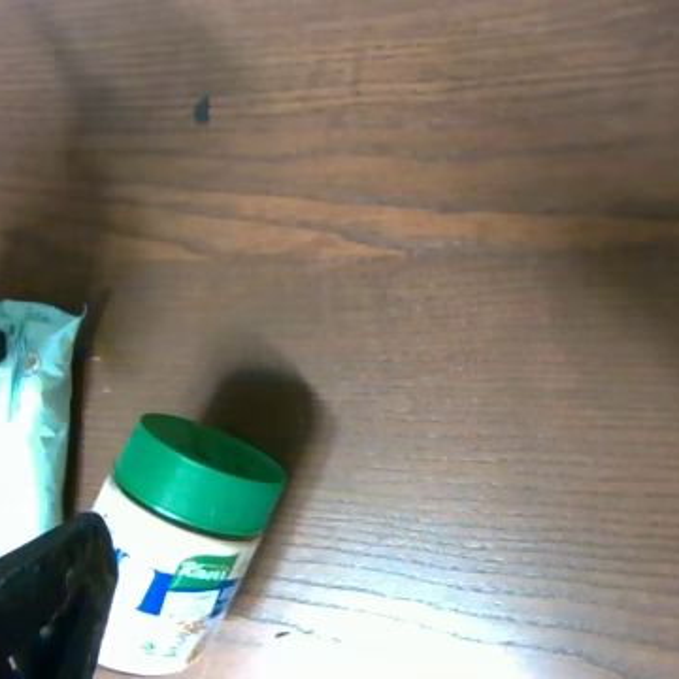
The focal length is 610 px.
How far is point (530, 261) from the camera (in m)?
0.276
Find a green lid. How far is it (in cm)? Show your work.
Pixel: (204, 480)
Edges: (129, 441), (271, 512)
Size in pixels = sqrt((271 - 129)^2 + (512 - 441)^2) = 159 px
True size: about 6.2 cm
Depth = focal length * true size / size in pixels = 610 * 6.2 / 159 = 23.8 cm
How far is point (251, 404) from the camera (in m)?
0.293
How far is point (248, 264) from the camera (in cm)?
30.5
